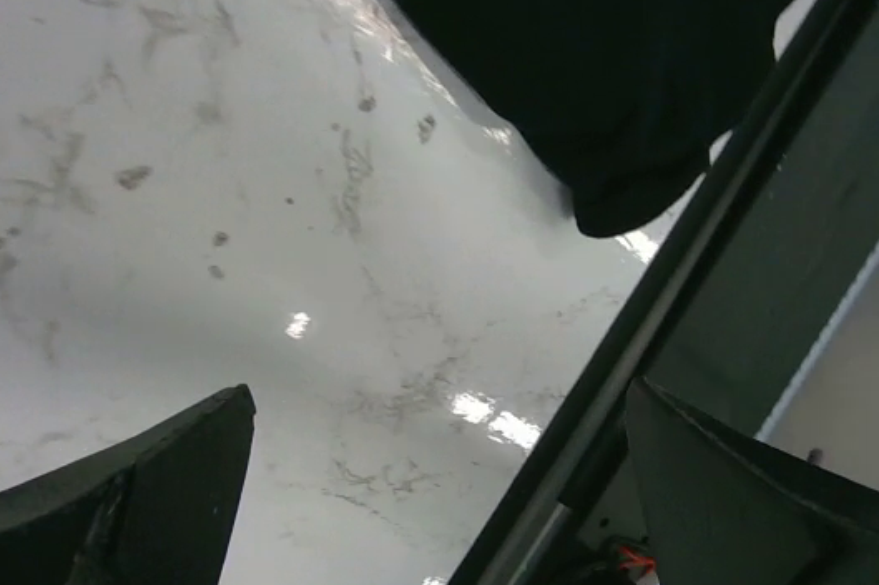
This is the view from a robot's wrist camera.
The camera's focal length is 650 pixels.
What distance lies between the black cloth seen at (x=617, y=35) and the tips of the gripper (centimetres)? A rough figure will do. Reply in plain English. Straight-line range from the fingertips to the black cloth seen at (x=617, y=35): 16 centimetres.
